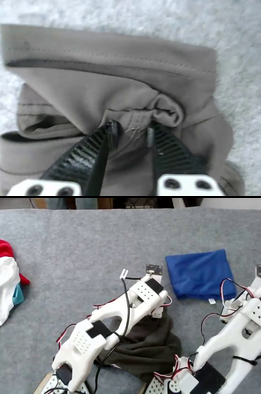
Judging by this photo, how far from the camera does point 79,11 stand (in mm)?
97

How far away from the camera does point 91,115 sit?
4.39 inches

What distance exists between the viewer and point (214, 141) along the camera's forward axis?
0.348ft

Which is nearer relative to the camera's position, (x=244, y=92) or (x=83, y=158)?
(x=83, y=158)

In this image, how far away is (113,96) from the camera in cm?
10.7

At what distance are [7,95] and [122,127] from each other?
7.6 centimetres

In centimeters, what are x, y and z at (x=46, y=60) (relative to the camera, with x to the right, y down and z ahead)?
(-4.3, -1.9, 9.9)

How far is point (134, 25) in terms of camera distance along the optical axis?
0.099m

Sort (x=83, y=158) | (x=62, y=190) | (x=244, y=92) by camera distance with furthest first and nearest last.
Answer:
(x=244, y=92), (x=83, y=158), (x=62, y=190)

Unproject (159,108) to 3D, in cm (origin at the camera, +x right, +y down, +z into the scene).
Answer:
(2.0, 0.7, 11.0)

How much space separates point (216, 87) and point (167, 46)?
0.043 metres

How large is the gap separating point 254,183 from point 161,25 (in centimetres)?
14.7

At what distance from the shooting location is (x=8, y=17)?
99 millimetres

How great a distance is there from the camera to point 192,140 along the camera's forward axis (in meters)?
0.113

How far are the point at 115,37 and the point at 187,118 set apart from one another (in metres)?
0.064

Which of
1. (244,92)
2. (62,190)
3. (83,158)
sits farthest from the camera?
(244,92)

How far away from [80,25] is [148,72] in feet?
0.145

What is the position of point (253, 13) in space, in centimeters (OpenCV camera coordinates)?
(6.6, -4.3, 9.6)

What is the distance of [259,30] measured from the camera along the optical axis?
0.099 meters

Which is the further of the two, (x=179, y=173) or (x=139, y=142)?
(x=139, y=142)

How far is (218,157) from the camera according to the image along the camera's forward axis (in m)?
0.105

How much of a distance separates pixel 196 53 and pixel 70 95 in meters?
0.072

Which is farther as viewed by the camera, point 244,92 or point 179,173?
point 244,92
